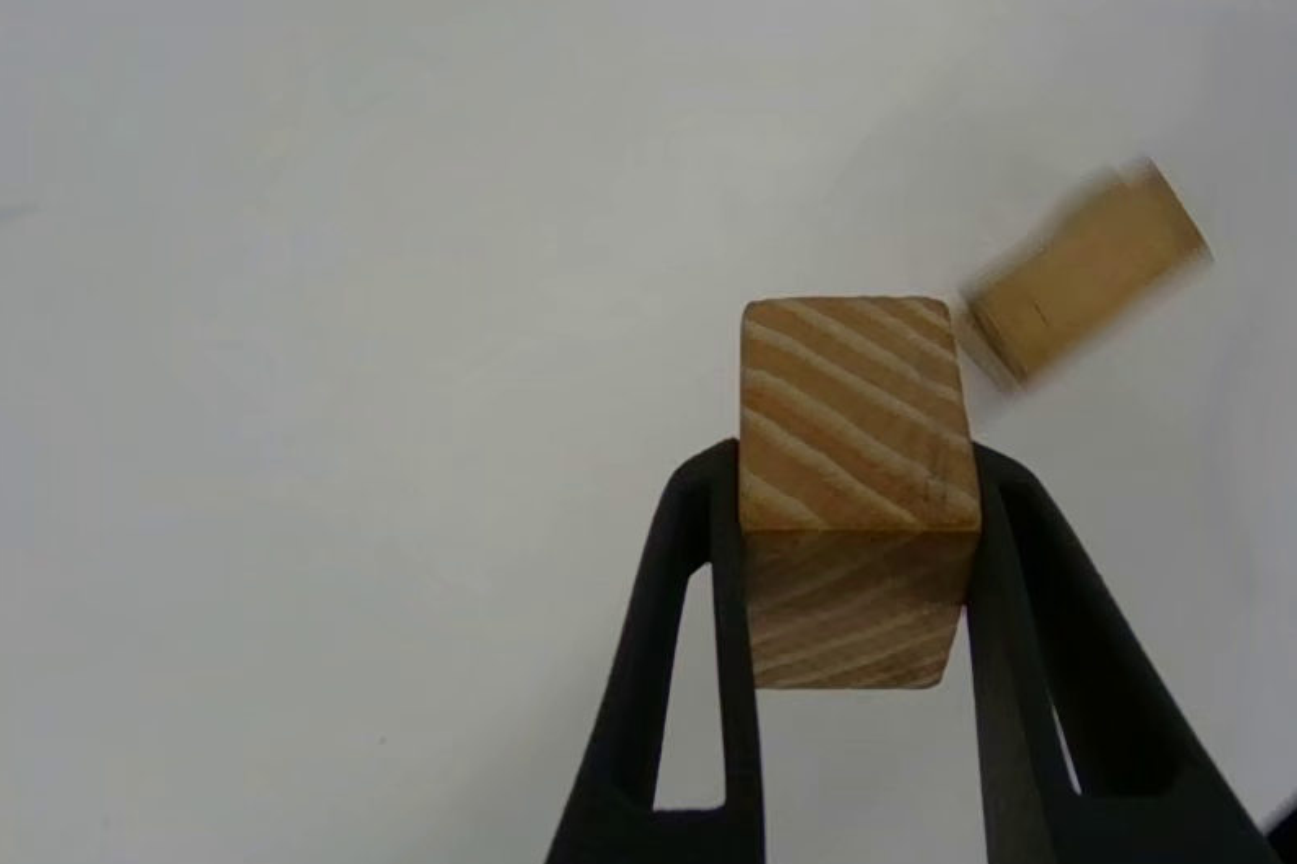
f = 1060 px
Determine whether the thicker tan block at pixel (856, 463) is narrower than 0.01 m.
=> no
What's the camera's distance to the thicker tan block at pixel (856, 463)?
=> Its depth is about 0.11 m.
